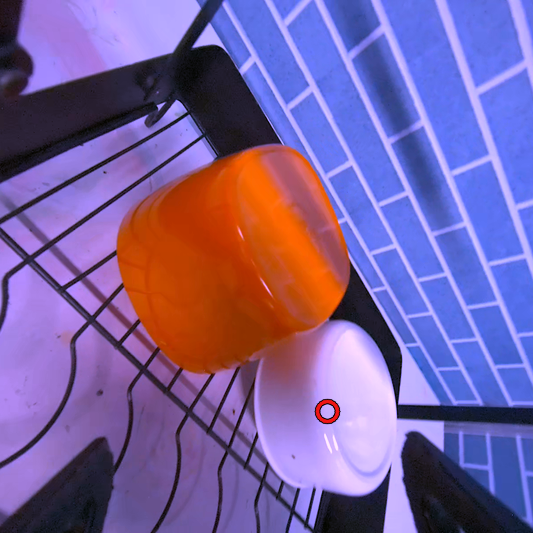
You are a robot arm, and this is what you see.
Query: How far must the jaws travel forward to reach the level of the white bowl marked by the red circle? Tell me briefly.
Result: About 0.060 meters.
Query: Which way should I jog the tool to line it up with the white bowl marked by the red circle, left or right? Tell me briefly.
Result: From what I can see, right.
